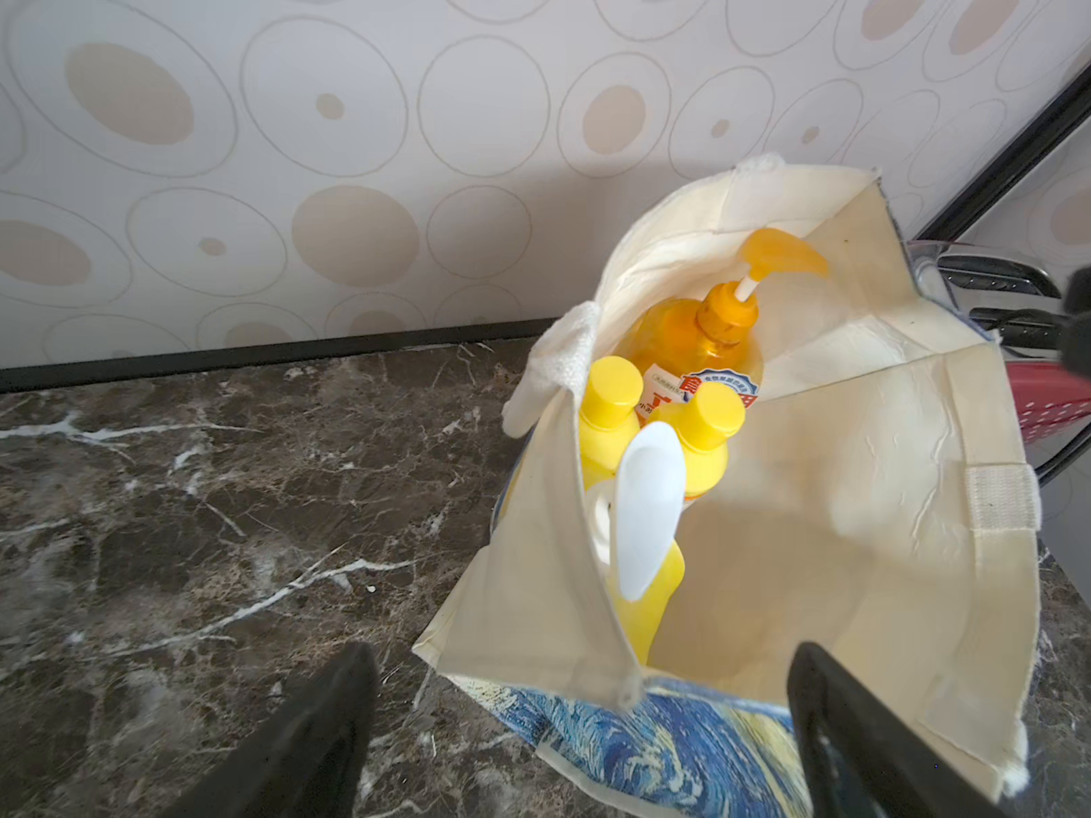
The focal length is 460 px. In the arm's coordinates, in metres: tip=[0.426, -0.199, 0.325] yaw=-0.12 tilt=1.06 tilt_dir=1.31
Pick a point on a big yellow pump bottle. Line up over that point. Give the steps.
Big yellow pump bottle: at (689, 345)
Spot straight below the gripper: (545, 684)
Error right in the picture ≈ 0.100 m
Error up in the picture ≈ 0.188 m
Picture right, in the arm's axes = (cos(yaw), sin(yaw)) = (cos(-0.12), sin(-0.12)) = (0.993, -0.120)
Picture up, in the arm's axes = (-sin(yaw), cos(yaw)) = (0.120, 0.993)
Move = error right × picture right + error up × picture up = 0.100 × (0.993, -0.120) + 0.188 × (0.120, 0.993) = (0.122, 0.175) m
Goal = tip + move = (0.426, -0.199) + (0.122, 0.175) = (0.548, -0.024) m
Length of the move = √(0.122² + 0.175²) = 0.213 m
Lined up before moving (within 0.02 m)? 0.213 ≥ 0.02, so no
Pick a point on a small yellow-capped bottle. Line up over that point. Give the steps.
Small yellow-capped bottle: at (607, 418)
Spot straight below the gripper: (545, 684)
Error right in the picture ≈ 0.032 m
Error up in the picture ≈ 0.109 m
Picture right, in the arm's axes = (cos(yaw), sin(yaw)) = (cos(-0.12), sin(-0.12)) = (0.993, -0.120)
Picture up, in the arm's axes = (-sin(yaw), cos(yaw)) = (0.120, 0.993)
Move = error right × picture right + error up × picture up = 0.032 × (0.993, -0.120) + 0.109 × (0.120, 0.993) = (0.045, 0.104) m
Goal = tip + move = (0.426, -0.199) + (0.045, 0.104) = (0.471, -0.095) m
Length of the move = √(0.045² + 0.104²) = 0.113 m
Lined up before moving (within 0.02 m)? 0.113 ≥ 0.02, so no
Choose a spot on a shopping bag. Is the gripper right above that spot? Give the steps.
Shopping bag: at (857, 540)
Spot straight below the gripper: (545, 684)
Error right in the picture ≈ 0.249 m
Error up in the picture ≈ 0.096 m
Picture right, in the arm's axes = (cos(yaw), sin(yaw)) = (cos(-0.12), sin(-0.12)) = (0.993, -0.120)
Picture up, in the arm's axes = (-sin(yaw), cos(yaw)) = (0.120, 0.993)
Move = error right × picture right + error up × picture up = 0.249 × (0.993, -0.120) + 0.096 × (0.120, 0.993) = (0.259, 0.065) m
Goal = tip + move = (0.426, -0.199) + (0.259, 0.065) = (0.685, -0.134) m
Length of the move = √(0.259² + 0.065²) = 0.267 m
Lined up (within 0.02 m)? 0.267 ≥ 0.02, so no
